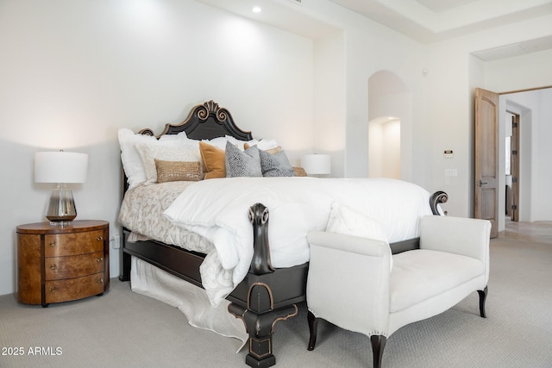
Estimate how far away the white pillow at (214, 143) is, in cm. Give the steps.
Edges: (202, 140), (225, 149)
True size ≈ 25.2 cm
Size in the image = √((225 − 202)² + (149 − 140)²) = 25 px
Focal length ≈ 400 px
Depth = focal length × true size ÷ size in the image = 400 × 25.2 ÷ 25 = 403.2 cm
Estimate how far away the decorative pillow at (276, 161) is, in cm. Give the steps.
Edges: (261, 170), (293, 170)
True size ≈ 29.3 cm
Size in the image = 293 − 261 = 32 px
Depth = focal length × true size ÷ size in the image = 400 × 29.3 ÷ 32 = 366.2 cm
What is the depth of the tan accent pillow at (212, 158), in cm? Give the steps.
Edges: (203, 141), (206, 179)
True size ≈ 34.3 cm
Size in the image = √((206 − 203)² + (179 − 141)²) = 38 px
Depth = focal length × true size ÷ size in the image = 400 × 34.3 ÷ 38 = 361.1 cm
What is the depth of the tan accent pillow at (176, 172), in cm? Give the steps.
Edges: (156, 171), (202, 168)
True size ≈ 38.9 cm
Size in the image = √((202 − 156)² + (171 − 168)²) = 46 px
Depth = focal length × true size ÷ size in the image = 400 × 38.9 ÷ 46 = 338.3 cm
